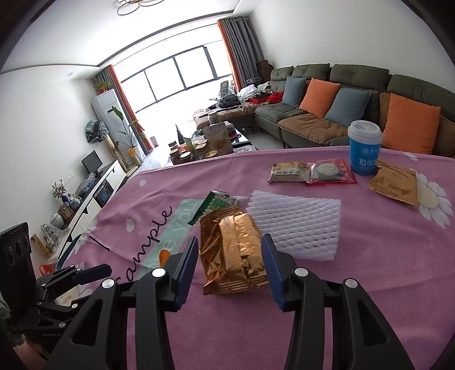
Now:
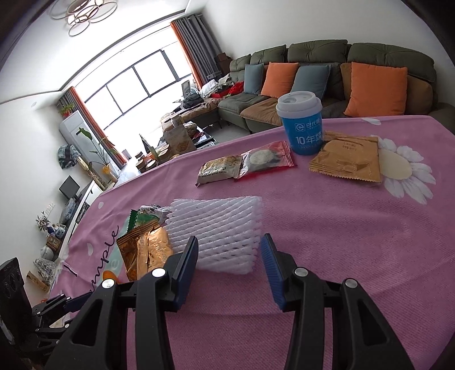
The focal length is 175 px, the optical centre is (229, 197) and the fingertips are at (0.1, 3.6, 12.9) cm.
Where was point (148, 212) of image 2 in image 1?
[222, 198]
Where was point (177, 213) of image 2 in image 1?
[259, 203]
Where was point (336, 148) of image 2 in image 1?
[388, 175]
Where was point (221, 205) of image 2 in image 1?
[306, 202]
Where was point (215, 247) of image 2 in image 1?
[305, 236]
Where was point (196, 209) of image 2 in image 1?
[280, 202]
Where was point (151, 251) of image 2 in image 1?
[240, 234]
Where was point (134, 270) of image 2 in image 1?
[213, 251]
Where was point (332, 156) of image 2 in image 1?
[385, 180]
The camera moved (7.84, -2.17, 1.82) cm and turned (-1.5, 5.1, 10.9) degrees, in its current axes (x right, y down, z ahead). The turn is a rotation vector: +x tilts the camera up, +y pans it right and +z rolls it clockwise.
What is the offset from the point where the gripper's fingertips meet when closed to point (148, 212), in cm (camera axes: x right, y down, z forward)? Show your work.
In image 1: (222, 198)
Lens distortion: too large to triangulate
Depth ≈ 21.4 cm
Right of the camera ≈ -10.7 cm
Down from the camera ≈ 2.1 cm
Offset = (right, down, depth) - fingertips = (-10.7, 2.1, 21.4) - (0.1, 3.6, 12.9) = (-10.8, -1.5, 8.5) cm
Between the fingers? no
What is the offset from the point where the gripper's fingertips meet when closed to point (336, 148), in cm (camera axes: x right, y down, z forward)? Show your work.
In image 1: (388, 175)
Lens distortion: too large to triangulate
Depth ≈ 17.9 cm
Right of the camera ≈ 13.2 cm
Down from the camera ≈ -5.9 cm
Offset = (right, down, depth) - fingertips = (13.2, -5.9, 17.9) - (0.1, 3.6, 12.9) = (13.1, -9.5, 5.0) cm
Between the fingers? no
